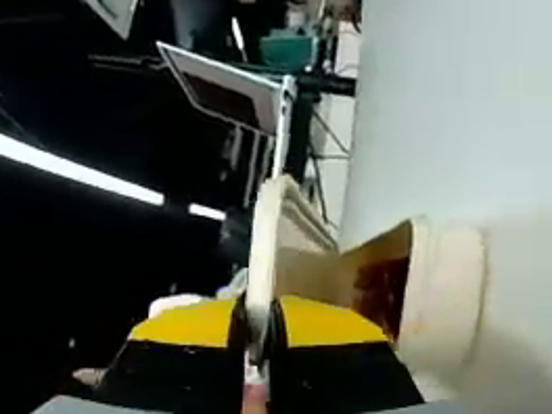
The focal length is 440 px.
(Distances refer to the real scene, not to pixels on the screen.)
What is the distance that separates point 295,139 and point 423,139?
0.419 metres

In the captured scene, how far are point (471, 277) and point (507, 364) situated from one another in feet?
0.140

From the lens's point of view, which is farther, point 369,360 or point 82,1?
point 82,1

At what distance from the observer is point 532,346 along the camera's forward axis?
114 millimetres

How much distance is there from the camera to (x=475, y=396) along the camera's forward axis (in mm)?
145

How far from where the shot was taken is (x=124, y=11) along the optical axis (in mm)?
3230

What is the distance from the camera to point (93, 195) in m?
3.993

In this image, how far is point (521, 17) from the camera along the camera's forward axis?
13.9cm

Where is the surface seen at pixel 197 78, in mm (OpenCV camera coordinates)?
(-155, -251, 835)

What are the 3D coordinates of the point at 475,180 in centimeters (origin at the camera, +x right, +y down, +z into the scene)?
(8.9, -0.8, 18.4)

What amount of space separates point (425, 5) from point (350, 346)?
30.0 cm

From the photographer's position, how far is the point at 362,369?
0.084m

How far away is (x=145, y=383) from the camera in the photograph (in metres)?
0.076

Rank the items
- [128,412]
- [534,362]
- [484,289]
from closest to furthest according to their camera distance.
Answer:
[128,412], [534,362], [484,289]

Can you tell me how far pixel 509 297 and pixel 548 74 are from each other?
0.076m

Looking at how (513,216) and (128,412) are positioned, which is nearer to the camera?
(128,412)

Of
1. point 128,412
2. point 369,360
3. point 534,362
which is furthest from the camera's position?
point 534,362

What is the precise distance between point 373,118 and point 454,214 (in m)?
0.392

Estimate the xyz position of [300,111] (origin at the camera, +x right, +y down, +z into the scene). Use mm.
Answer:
(39, -151, 692)

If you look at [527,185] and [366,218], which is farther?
[366,218]

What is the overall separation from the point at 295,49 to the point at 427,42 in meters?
1.627

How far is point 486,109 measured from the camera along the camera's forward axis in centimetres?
17.8

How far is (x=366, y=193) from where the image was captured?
55.7 cm
